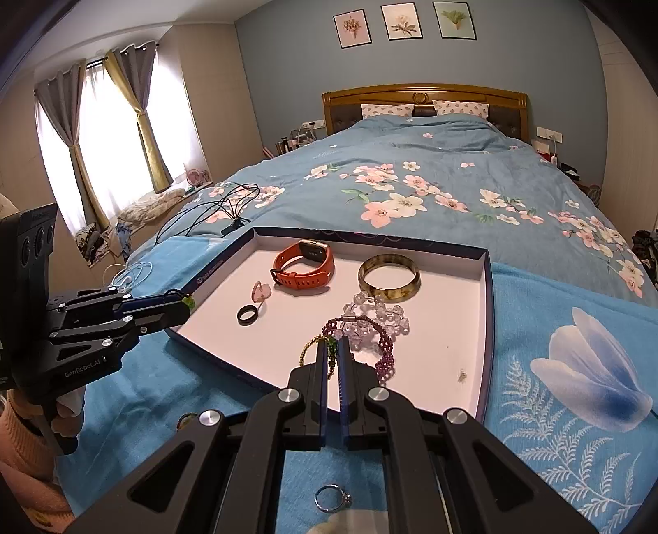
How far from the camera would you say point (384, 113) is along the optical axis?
1620mm

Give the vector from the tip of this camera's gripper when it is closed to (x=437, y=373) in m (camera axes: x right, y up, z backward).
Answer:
(0.077, -0.028, -0.034)

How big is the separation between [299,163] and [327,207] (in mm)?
683

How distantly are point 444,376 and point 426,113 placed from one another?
81.25 inches

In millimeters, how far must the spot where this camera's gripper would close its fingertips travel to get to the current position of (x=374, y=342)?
75

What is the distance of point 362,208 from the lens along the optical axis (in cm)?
50.3

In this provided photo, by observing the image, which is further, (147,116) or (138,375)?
(147,116)

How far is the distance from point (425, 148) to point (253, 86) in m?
2.318

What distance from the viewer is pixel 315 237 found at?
30.0cm

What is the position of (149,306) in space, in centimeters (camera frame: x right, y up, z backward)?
(-12.7, -1.6, -14.5)

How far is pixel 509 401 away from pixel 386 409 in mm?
131

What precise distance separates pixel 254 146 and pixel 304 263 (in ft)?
9.340

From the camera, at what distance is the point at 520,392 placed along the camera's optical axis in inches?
5.18

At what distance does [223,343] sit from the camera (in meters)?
0.221

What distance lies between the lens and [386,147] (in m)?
0.970

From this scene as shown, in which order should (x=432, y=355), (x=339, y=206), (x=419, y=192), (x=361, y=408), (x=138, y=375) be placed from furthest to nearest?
(x=419, y=192)
(x=339, y=206)
(x=138, y=375)
(x=432, y=355)
(x=361, y=408)

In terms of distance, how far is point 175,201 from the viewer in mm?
1882

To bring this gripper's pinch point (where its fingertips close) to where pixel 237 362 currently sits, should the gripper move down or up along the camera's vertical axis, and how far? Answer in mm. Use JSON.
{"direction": "down", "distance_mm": 31}

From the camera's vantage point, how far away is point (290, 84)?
195.5cm

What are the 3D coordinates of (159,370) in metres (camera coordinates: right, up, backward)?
(-0.174, -0.088, -0.203)

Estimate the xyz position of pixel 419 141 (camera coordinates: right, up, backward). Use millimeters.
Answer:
(472, 757, -1129)

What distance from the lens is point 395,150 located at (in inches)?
36.26

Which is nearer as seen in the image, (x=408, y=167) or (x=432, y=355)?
(x=432, y=355)

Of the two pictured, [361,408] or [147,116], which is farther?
[147,116]

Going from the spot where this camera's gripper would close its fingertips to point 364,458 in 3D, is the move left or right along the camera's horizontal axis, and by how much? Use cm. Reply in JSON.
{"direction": "right", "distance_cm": 2.0}

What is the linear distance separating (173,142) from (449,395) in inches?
113.69

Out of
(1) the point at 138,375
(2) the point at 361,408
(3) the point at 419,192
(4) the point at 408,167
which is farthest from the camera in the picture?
(4) the point at 408,167
